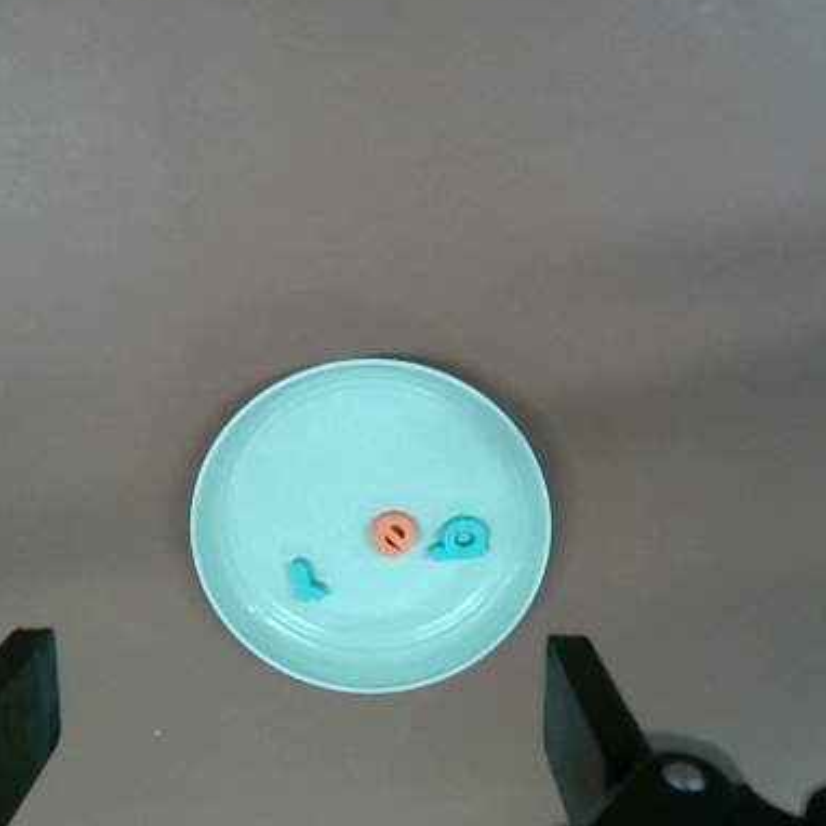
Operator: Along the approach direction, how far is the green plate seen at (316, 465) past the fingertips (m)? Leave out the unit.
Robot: 0.30
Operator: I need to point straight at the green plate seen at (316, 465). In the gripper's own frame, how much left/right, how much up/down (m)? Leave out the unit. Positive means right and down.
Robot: (-0.01, 0.04)
